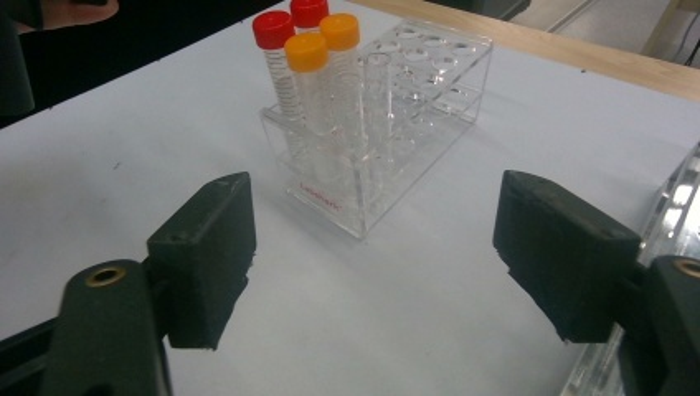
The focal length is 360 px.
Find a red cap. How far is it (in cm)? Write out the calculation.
Location: (273, 27)
Edge pixels: (254, 35), (293, 25)
Size in pixels = sqrt((293 - 254)^2 + (35 - 25)^2) = 40 px
True size: about 2.0 cm
Depth = focal length * true size / size in pixels = 360 * 2.0 / 40 = 18.0 cm
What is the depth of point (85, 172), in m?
0.310
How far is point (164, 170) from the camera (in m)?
0.304
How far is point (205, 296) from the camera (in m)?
0.073
